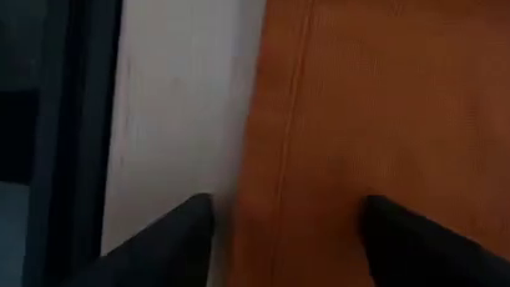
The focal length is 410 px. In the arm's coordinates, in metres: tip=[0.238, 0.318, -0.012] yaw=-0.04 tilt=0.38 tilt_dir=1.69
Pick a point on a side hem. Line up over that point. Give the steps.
Side hem: pixel (276, 172)
Spot straight below the gripper: (288, 212)
Offset right in the image ~ -0.003 m
Offset up in the image ~ 0.011 m
Image right, in the arm's axes = (cos(yaw), sin(yaw)) = (cos(-0.04), sin(-0.04)) = (0.999, -0.040)
Image up, in the arm's axes = (-sin(yaw), cos(yaw)) = (0.040, 0.999)
Move = offset right * image right + offset up * image up = -0.003 * (0.999, -0.040) + 0.011 * (0.040, 0.999) = (-0.003, 0.011) m
Target = tip + move = (0.238, 0.318) + (-0.003, 0.011) = (0.235, 0.329) m
Length of the move = sqrt((-0.003)**2 + 0.011**2) = 0.011 m
Lined up already (within 0.02 m)? 0.011 < 0.02, so yes
